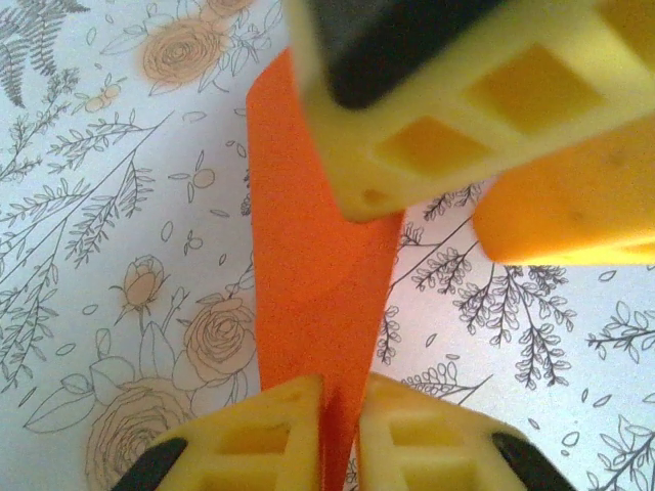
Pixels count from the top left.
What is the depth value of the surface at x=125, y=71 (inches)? 8 inches.
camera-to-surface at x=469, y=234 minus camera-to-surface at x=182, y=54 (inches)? -2 inches.
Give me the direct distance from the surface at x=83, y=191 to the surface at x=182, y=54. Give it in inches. 3 inches.
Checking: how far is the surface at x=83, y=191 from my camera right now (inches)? 7 inches.
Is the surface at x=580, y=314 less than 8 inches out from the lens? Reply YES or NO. YES.
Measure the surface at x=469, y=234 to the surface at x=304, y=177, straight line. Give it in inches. 2 inches.
